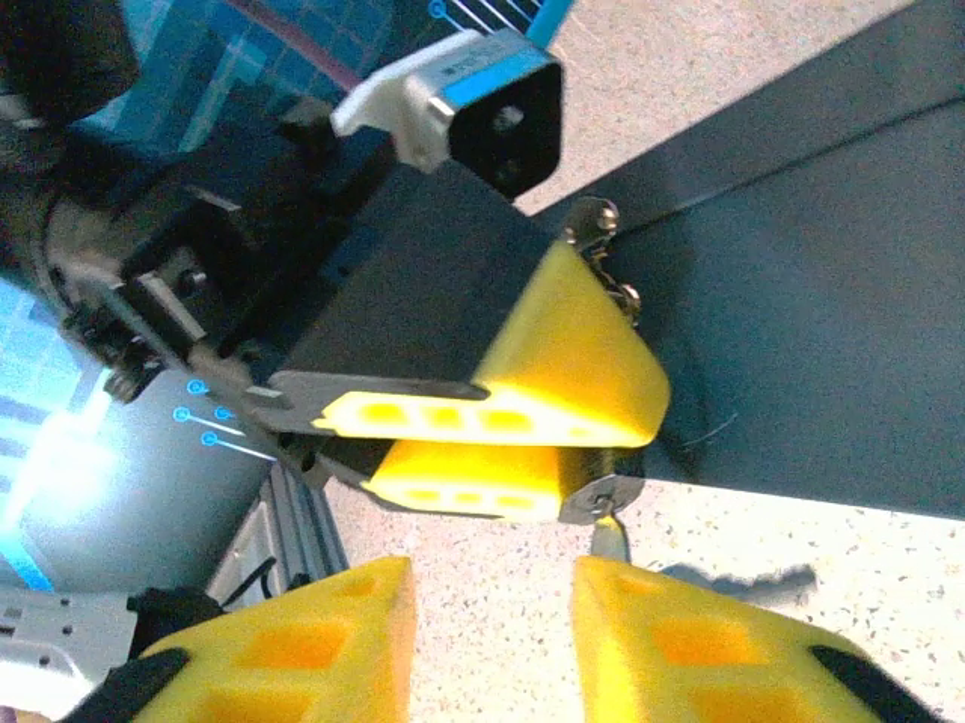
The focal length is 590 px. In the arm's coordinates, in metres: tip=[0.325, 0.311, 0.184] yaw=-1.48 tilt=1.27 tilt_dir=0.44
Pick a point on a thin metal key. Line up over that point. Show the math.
Thin metal key: at (605, 530)
Spot straight below the gripper: (905, 699)
Offset right in the picture: about -0.005 m
Offset up in the picture: about 0.022 m
Picture right, in the arm's axes = (cos(yaw), sin(yaw)) = (cos(-1.48), sin(-1.48)) = (0.091, -0.996)
Picture up, in the arm's axes = (-sin(yaw), cos(yaw)) = (0.996, 0.091)
Move = offset right * picture right + offset up * picture up = -0.005 * (0.091, -0.996) + 0.022 * (0.996, 0.091) = (0.021, 0.007) m
Target = tip + move = (0.325, 0.311) + (0.021, 0.007) = (0.346, 0.318) m
Length of the move = sqrt(0.021^2 + 0.007^2) = 0.022 m
Lined up already (within 0.02 m)? 0.022 >= 0.02, so no
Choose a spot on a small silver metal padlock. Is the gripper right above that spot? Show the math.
Small silver metal padlock: at (600, 494)
Spot straight below the gripper: (905, 699)
Offset right in the picture: about 0.003 m
Offset up in the picture: about 0.024 m
Picture right, in the arm's axes = (cos(yaw), sin(yaw)) = (cos(-1.48), sin(-1.48)) = (0.091, -0.996)
Picture up, in the arm's axes = (-sin(yaw), cos(yaw)) = (0.996, 0.091)
Move = offset right * picture right + offset up * picture up = 0.003 * (0.091, -0.996) + 0.024 * (0.996, 0.091) = (0.024, -0.001) m
Target = tip + move = (0.325, 0.311) + (0.024, -0.001) = (0.349, 0.310) m
Length of the move = sqrt(0.024^2 + (-0.001)^2) = 0.024 m
Lined up (within 0.02 m)? 0.024 >= 0.02, so no
